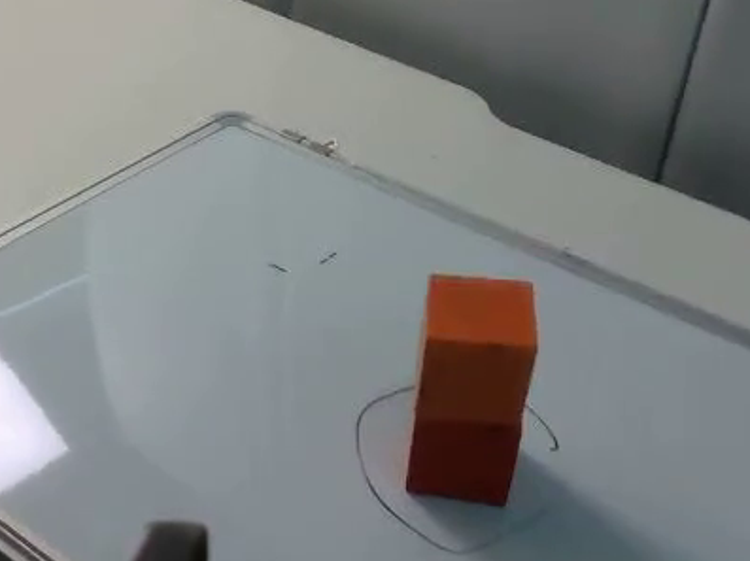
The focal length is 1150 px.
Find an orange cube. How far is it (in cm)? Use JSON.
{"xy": [478, 346], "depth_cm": 50.2}
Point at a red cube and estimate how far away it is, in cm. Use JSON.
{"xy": [467, 456], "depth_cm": 54.0}
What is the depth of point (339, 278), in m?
0.71
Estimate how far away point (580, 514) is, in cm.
55.8
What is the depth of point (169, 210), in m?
0.77
